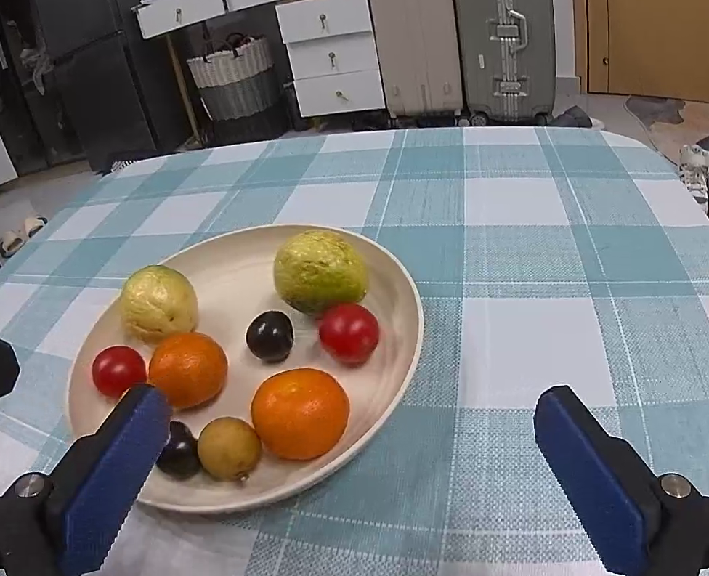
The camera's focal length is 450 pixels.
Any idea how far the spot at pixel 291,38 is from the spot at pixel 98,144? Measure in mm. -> 1537 mm
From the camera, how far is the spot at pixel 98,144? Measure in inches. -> 95.3 in
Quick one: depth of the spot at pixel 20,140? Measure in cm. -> 278.3 cm
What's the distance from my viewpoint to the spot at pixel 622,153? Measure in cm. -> 37.2 cm
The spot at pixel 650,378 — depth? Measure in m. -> 0.184 m
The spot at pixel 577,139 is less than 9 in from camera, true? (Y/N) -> N
